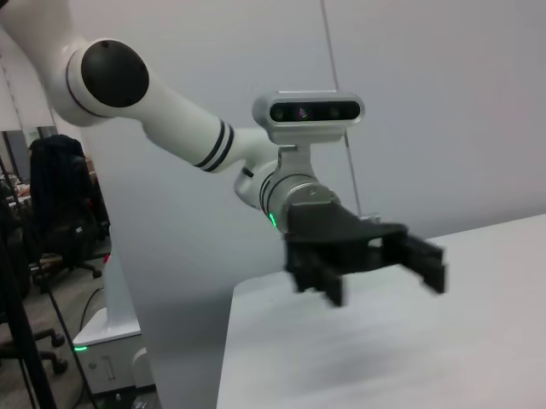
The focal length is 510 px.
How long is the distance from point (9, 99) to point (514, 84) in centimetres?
450.4

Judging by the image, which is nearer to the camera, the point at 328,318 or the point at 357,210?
the point at 328,318

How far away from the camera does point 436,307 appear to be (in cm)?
63.0

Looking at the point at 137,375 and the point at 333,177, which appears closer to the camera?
the point at 333,177

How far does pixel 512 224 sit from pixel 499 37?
31.3 centimetres

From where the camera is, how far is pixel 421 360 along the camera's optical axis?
0.525 m

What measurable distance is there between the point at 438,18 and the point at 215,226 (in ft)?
1.644

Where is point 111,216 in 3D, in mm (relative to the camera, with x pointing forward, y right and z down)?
(870, -281, 17)

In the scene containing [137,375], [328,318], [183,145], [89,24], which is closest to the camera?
[183,145]

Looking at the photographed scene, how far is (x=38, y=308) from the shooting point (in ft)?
10.039

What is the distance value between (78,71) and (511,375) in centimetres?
47.0

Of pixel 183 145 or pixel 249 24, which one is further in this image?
pixel 249 24

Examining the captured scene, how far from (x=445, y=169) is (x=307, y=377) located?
50.5 centimetres

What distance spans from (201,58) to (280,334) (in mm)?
451

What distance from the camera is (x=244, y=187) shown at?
1.952 ft

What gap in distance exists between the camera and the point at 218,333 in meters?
0.928

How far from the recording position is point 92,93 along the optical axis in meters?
0.460

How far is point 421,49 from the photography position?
849 mm

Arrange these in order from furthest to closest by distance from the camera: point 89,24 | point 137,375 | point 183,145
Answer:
point 137,375
point 89,24
point 183,145

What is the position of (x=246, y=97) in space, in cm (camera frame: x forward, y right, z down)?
(84.3, -5.2, -17.7)

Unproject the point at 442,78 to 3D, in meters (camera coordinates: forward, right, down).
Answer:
(0.862, 0.271, -0.211)

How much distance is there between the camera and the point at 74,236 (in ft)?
11.137

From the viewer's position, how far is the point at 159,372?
940mm
